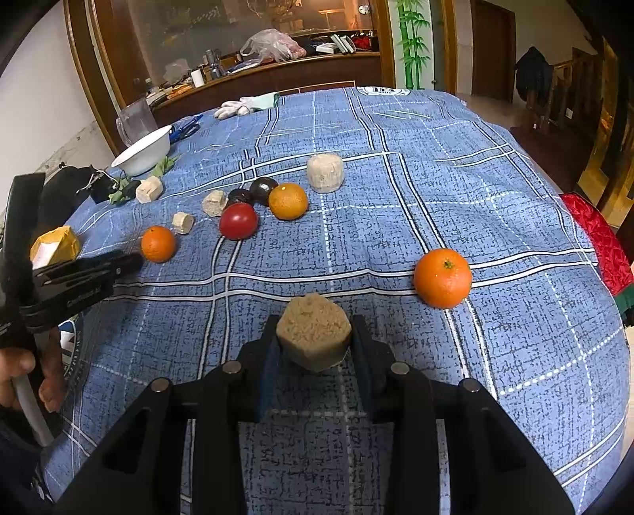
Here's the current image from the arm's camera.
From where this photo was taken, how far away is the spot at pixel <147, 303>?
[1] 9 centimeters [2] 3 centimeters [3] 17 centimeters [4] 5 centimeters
3
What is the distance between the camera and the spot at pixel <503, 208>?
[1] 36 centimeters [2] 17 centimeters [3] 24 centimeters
2
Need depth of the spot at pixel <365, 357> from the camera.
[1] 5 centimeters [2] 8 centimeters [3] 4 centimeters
2
